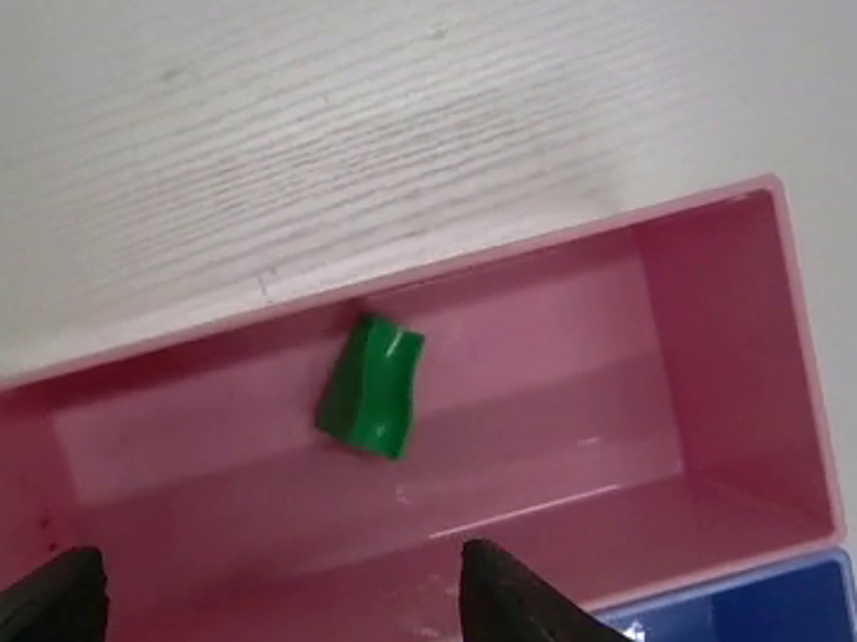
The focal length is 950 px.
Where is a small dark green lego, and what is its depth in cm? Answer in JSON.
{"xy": [366, 402], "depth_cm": 23.5}
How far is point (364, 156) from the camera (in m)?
0.242
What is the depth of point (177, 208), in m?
0.241
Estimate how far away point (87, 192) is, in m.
0.240
